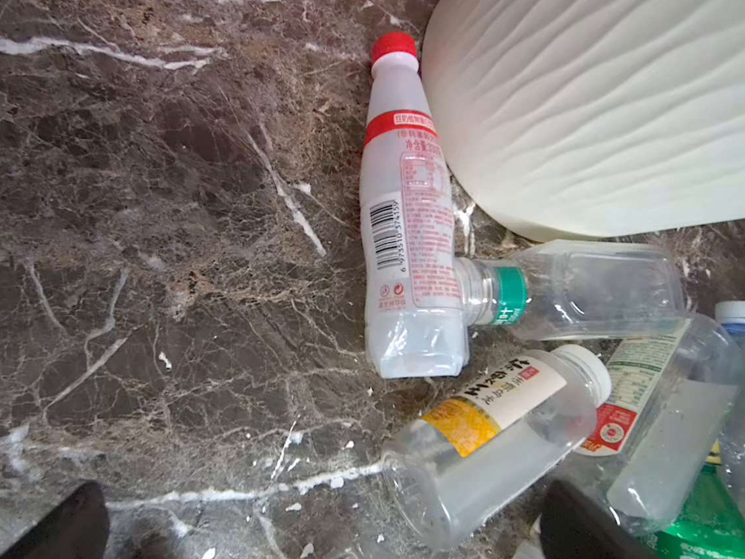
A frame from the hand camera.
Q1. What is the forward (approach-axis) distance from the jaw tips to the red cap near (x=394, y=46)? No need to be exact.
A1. About 25 cm

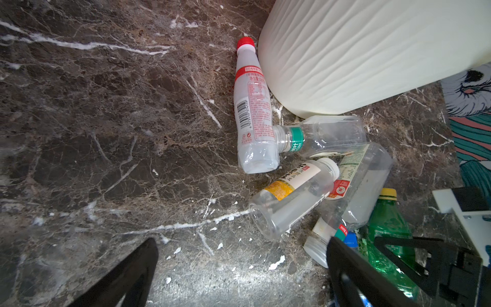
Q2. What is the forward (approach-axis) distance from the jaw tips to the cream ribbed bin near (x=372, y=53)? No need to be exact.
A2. About 13 cm

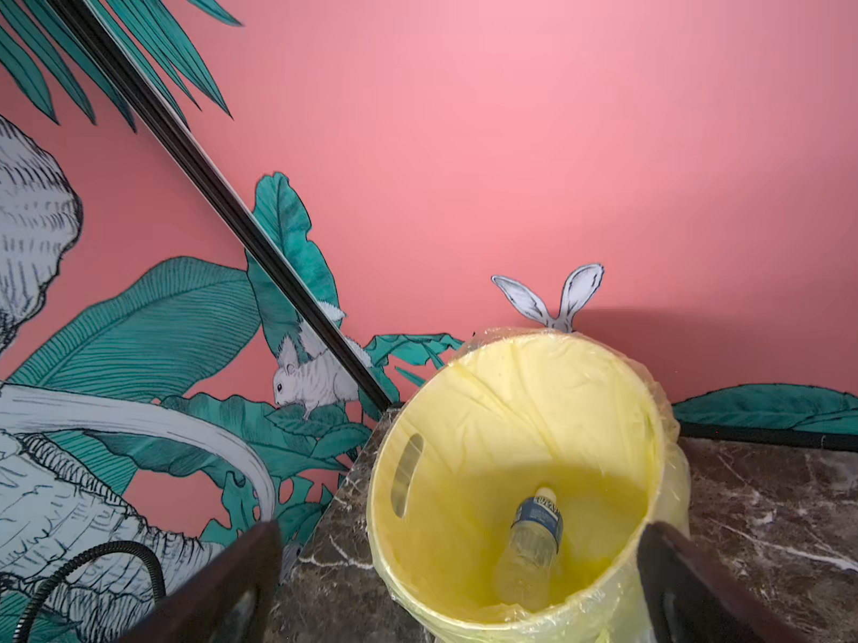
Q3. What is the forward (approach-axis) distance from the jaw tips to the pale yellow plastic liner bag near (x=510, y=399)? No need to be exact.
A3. About 29 cm

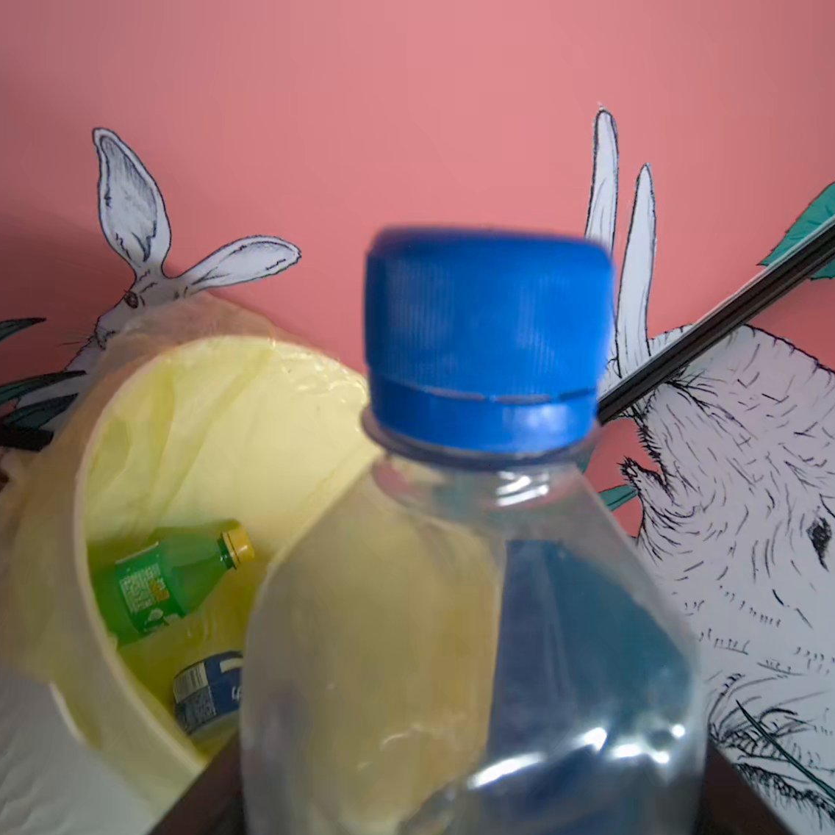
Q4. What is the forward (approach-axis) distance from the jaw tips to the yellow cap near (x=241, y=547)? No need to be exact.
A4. About 28 cm

